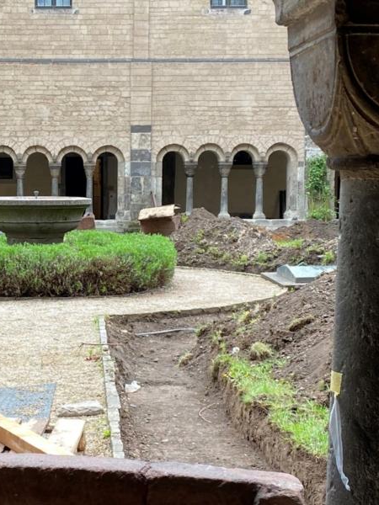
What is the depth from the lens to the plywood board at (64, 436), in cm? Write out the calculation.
Opposite edges: (47, 437), (84, 437)
Real span across the line of sight ≈ 21.8 cm
Span in pixels = 84 − 47 = 37 px
Focal length ≈ 850 px
Depth = focal length × real span / span in pixels = 850 × 21.8 / 37 = 500.8 cm
